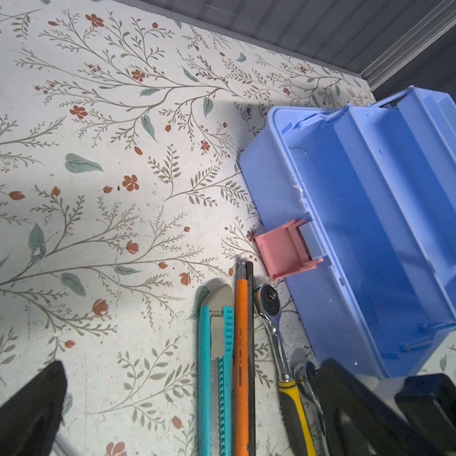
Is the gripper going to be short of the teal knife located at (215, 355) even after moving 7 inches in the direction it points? no
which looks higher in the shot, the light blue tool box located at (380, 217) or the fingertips the light blue tool box located at (380, 217)
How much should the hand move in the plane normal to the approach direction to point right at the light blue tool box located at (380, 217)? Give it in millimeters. 204 millimeters to the right, 25 millimeters down
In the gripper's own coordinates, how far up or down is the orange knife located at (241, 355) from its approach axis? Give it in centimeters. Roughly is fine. 11 centimeters down
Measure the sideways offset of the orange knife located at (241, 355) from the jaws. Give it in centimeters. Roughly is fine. 5 centimeters to the right
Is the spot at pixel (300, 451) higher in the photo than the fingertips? no
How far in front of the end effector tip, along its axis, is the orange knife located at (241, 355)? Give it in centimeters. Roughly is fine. 9 centimeters
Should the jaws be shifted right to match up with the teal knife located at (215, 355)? yes
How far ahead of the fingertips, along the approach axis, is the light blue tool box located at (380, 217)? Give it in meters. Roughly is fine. 0.19 meters
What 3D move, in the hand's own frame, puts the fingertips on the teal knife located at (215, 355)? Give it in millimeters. 21 millimeters to the right, 98 millimeters down, 85 millimeters forward
